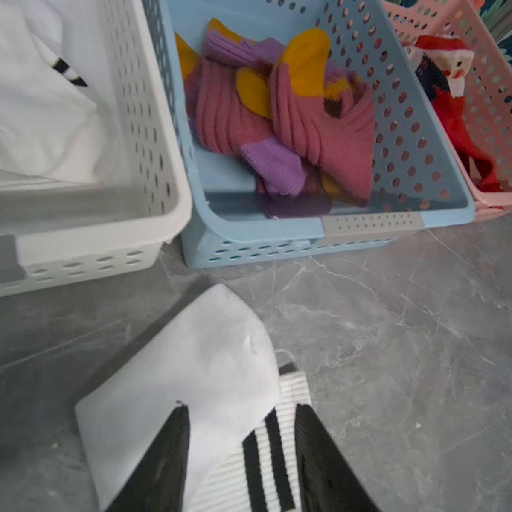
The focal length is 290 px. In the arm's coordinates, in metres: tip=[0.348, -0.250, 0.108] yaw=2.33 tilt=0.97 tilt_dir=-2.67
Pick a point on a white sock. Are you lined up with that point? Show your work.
White sock: pixel (196, 363)
Where the gripper would land if lowered straight down: (190, 412)
Gap right in the picture ≈ 0.000 m
Gap up in the picture ≈ 0.026 m
Picture right, in the arm's axes = (cos(yaw), sin(yaw)) = (cos(2.33), sin(2.33)) = (-0.688, 0.725)
Picture up, in the arm's axes = (-sin(yaw), cos(yaw)) = (-0.725, -0.688)
Move = gap right · picture right + gap up · picture up = 0.000 · (-0.688, 0.725) + 0.026 · (-0.725, -0.688) = (-0.019, -0.018) m
Target = tip + move = (0.348, -0.250) + (-0.019, -0.018) = (0.329, -0.268) m
Length of the move = √((-0.019)² + (-0.018)²) = 0.026 m
Lined up (within 0.02 m)? 0.026 ≥ 0.02, so no
